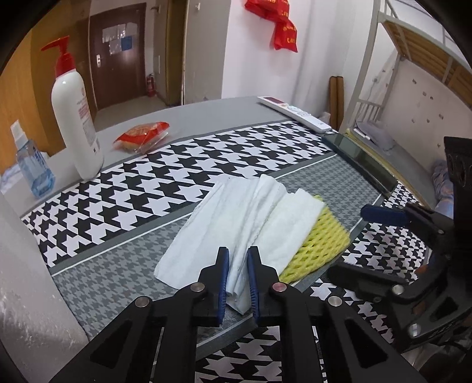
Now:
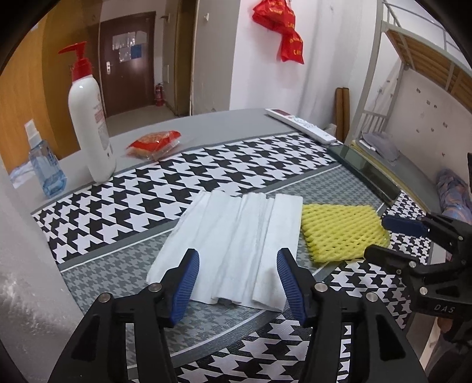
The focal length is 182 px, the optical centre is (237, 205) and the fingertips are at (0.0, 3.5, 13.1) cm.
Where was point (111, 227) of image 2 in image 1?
[99, 227]
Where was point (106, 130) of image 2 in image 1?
[92, 125]
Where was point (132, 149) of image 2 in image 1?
[119, 142]
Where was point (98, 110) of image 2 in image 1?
[83, 104]
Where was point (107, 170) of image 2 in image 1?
[94, 167]
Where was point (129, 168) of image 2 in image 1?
[116, 163]
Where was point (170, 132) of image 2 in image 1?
[158, 123]
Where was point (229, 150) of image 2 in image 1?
[220, 140]
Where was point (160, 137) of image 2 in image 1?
[148, 129]
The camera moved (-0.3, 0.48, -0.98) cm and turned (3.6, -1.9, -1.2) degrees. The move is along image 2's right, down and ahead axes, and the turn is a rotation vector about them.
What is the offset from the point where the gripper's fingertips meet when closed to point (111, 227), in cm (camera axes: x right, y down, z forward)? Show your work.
Same point in image 1: (99, 227)
Lens distortion: too large to triangulate
Depth by eye ≈ 15.6 cm
Right of the camera ≈ -13.2 cm
Down from the camera ≈ 2.4 cm
From the fingertips = (right, down, depth) - fingertips = (-13.2, 2.4, 15.6) - (0.0, 3.5, 13.1) = (-13.2, -1.1, 2.5) cm
Between the fingers? no
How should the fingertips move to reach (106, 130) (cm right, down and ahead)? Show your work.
Same point in image 1: (92, 125)
Lens distortion: too large to triangulate
Depth by eye ≈ 19.0 cm
Right of the camera ≈ -18.3 cm
Down from the camera ≈ -10.4 cm
From the fingertips = (right, down, depth) - fingertips = (-18.3, -10.4, 19.0) - (0.0, 3.5, 13.1) = (-18.3, -13.9, 5.9) cm
Between the fingers? no
